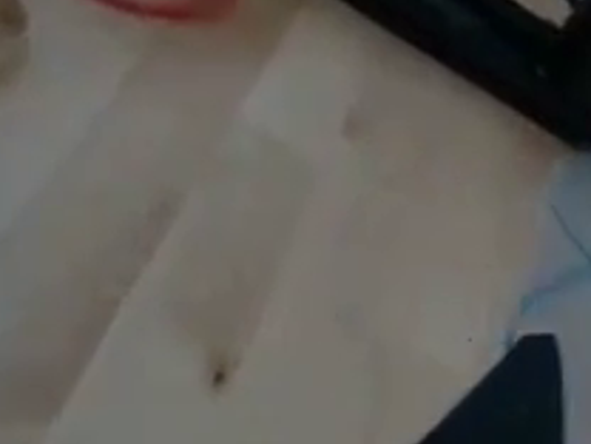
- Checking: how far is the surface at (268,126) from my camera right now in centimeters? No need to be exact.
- Depth: 40 cm.
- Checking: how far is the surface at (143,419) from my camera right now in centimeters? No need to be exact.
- Depth: 30 cm.
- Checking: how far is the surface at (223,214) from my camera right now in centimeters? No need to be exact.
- Depth: 36 cm.
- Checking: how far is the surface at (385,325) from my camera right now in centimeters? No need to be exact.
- Depth: 36 cm.
